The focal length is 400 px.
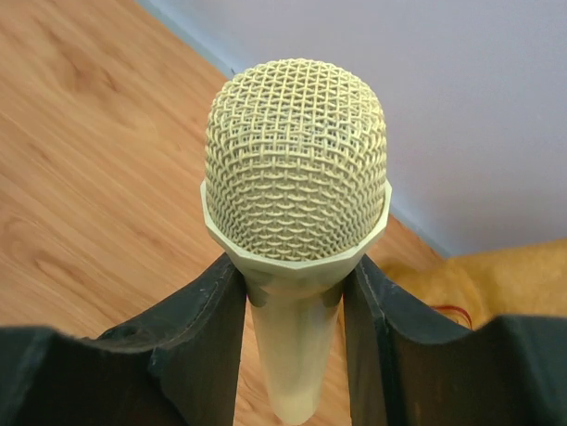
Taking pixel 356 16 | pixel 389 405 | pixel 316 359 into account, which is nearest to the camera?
pixel 389 405

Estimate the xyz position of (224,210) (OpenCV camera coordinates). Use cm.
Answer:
(-1.4, -0.1, 9.4)

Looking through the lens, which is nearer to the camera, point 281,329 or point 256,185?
point 256,185

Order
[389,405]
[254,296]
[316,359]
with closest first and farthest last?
[389,405] → [254,296] → [316,359]

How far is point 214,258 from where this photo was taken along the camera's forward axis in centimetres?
45.5

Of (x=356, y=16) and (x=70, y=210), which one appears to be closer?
(x=70, y=210)

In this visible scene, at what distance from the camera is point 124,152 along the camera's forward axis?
0.460m

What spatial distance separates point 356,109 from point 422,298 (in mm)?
357

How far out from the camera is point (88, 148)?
0.444 m

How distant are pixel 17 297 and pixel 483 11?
20.61 inches

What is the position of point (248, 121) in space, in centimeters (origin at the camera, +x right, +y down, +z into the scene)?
(-0.7, -1.9, 8.4)

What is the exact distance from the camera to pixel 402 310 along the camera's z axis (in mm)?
85

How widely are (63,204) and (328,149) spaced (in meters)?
0.403

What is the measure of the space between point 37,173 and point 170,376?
0.430 meters

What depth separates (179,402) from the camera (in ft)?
0.204

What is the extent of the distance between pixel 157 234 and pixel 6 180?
6.05 inches

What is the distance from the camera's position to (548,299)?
14.27 inches

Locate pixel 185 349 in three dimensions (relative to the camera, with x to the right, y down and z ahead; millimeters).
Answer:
(-16, 22, 65)

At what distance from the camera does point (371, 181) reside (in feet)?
0.295

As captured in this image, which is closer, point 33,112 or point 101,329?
point 101,329

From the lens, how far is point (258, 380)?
0.422m

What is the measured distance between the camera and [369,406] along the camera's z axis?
0.082 m

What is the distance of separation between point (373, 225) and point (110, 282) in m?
0.363
